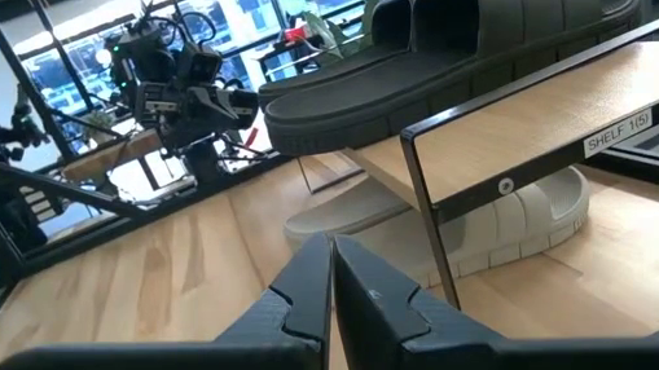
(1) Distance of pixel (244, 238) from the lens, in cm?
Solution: I'd say 51.8 centimeters.
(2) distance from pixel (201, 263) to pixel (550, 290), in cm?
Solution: Just about 36.2 centimeters.
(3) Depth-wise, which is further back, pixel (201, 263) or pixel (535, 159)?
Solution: Pixel (201, 263) is farther.
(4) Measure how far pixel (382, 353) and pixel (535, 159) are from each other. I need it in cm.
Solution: Somewhere around 15.4 centimeters.
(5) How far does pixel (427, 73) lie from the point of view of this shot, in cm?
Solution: Around 27.6 centimeters.
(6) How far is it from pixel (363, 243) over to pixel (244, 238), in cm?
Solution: approx 17.3 centimeters
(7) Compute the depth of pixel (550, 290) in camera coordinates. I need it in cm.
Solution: Somewhere near 31.1 centimeters.
